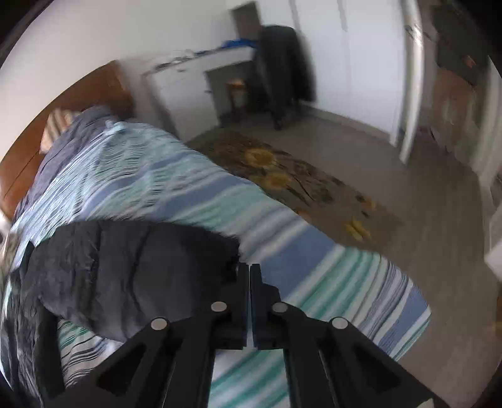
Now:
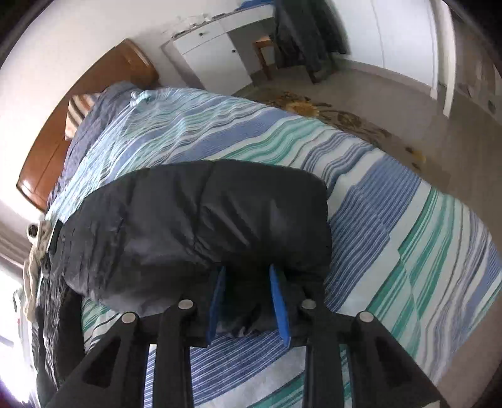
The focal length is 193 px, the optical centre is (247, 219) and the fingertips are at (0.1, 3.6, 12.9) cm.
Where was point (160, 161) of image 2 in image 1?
[129, 215]
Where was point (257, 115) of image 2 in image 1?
[209, 180]
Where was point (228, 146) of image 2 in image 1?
[181, 212]
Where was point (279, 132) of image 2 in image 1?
[225, 201]
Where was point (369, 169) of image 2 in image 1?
[289, 239]
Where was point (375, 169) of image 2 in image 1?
[294, 240]
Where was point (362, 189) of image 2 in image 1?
[278, 257]
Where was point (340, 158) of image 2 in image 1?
[269, 229]
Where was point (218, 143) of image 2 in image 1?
[175, 209]
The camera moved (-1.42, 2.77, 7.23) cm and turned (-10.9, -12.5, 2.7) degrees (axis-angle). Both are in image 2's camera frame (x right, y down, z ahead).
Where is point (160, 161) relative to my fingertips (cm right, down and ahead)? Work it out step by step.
Match in image 1: (129, 215)
Lens distortion: too large to triangulate
Depth by eye ≈ 27.7 cm
Right of the camera ≈ -13.9 cm
Down from the camera ≈ -9.2 cm
Offset = (right, down, depth) − fingertips = (-13.9, -9.2, 27.7) − (0.1, 3.6, 12.9) = (-14.0, -12.8, 14.8) cm
Between the fingers? no
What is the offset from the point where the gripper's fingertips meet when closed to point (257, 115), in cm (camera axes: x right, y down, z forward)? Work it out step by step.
Match in image 1: (209, 180)
Lens distortion: too large to triangulate
Depth by eye ≈ 28.7 cm
Right of the camera ≈ 1.6 cm
Down from the camera ≈ -17.2 cm
Offset = (right, down, depth) − fingertips = (1.6, -17.2, 28.7) − (0.1, 3.6, 12.9) = (1.5, -20.8, 15.8) cm
Between the fingers? no
